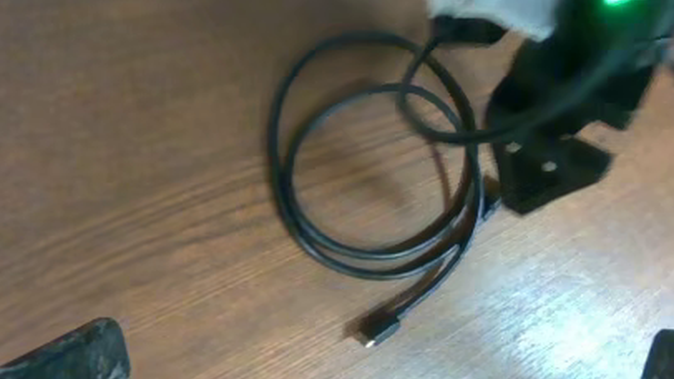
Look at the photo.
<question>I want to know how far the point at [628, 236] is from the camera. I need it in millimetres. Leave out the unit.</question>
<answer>426</answer>
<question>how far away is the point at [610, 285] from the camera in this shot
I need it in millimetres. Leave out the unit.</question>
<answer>406</answer>
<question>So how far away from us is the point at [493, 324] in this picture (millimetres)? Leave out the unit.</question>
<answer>358</answer>
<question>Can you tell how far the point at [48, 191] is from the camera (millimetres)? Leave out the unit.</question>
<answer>282</answer>
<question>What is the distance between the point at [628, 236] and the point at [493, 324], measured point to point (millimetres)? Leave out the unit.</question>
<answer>160</answer>
